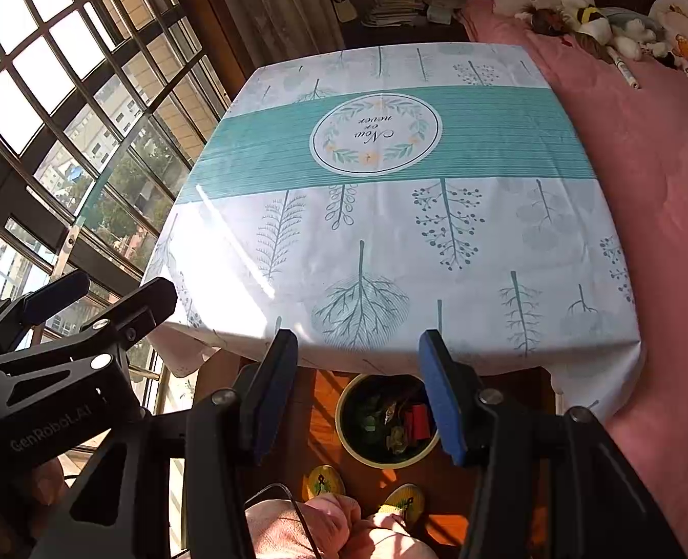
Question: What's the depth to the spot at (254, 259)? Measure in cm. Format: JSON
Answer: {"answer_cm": 41.3}

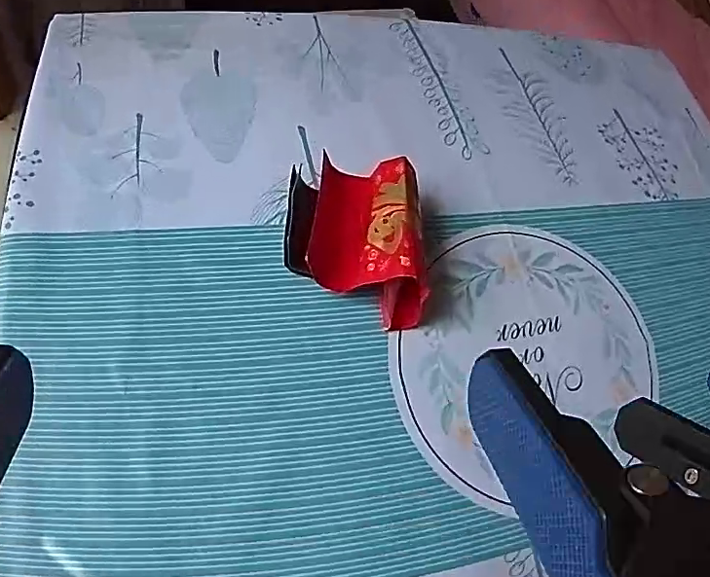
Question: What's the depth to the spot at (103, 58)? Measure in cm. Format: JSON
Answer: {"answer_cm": 46.4}

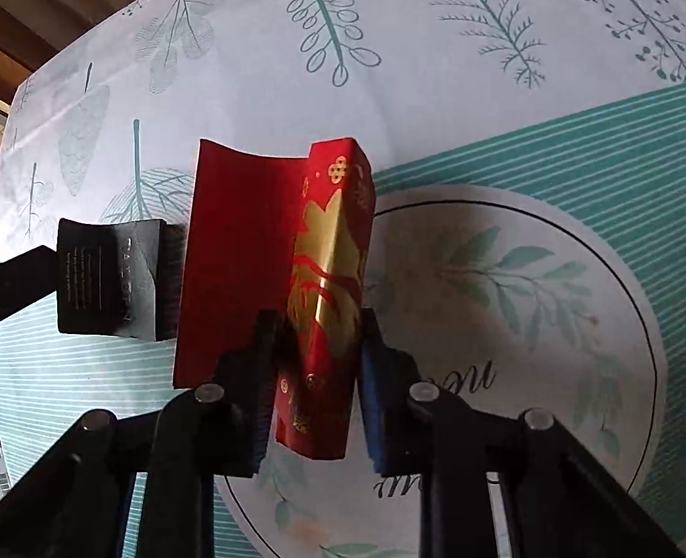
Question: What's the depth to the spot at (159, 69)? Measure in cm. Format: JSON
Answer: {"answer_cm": 20.8}

